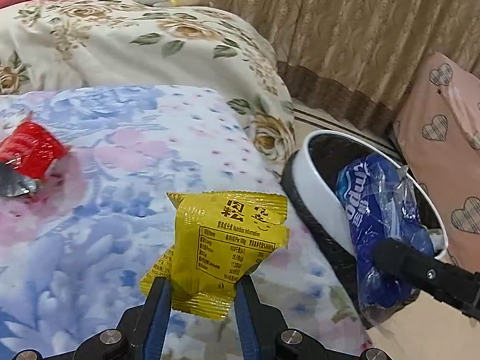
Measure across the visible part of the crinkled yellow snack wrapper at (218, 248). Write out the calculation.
True size ≈ 5.9 cm
Edge pixels: (197, 315), (236, 191)
Apparent size = √((236 - 197)² + (315 - 191)²) = 130 px
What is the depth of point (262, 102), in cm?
64.6
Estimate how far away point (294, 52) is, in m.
1.511
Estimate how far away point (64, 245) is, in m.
0.179
